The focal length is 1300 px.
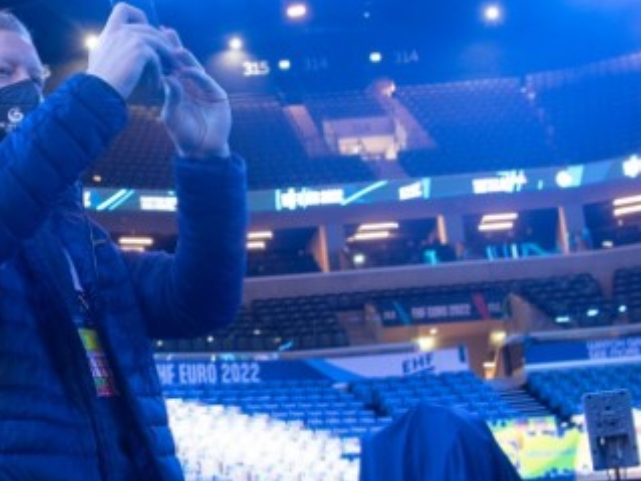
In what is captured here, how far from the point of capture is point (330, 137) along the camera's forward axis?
120 ft

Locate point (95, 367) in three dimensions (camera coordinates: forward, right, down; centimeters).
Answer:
(166, -29, 16)

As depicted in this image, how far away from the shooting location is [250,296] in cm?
3397

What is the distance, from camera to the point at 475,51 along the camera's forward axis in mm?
37953

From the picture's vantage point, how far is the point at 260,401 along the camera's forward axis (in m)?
25.3

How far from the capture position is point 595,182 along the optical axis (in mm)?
33846

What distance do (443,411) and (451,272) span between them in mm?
31343

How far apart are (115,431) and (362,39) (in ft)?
116

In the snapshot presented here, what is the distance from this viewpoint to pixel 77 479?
1.48 m

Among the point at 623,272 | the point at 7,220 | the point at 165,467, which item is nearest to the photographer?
the point at 7,220

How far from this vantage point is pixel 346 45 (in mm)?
36680

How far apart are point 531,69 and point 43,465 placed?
123 feet

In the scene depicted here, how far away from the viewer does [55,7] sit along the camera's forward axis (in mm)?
30021

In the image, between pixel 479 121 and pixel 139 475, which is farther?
pixel 479 121

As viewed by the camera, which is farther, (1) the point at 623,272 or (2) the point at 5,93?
(1) the point at 623,272

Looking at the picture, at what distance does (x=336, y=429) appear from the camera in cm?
2423

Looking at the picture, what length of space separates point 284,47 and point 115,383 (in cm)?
3526

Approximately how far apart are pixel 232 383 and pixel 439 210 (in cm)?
1063

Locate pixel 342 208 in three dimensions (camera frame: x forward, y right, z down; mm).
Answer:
(34003, 513, -826)

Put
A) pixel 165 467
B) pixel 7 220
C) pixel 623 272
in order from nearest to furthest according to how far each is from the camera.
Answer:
pixel 7 220 < pixel 165 467 < pixel 623 272

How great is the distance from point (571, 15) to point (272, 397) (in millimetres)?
15896

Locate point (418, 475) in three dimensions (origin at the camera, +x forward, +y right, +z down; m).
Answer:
(2.21, 0.16, 0.39)
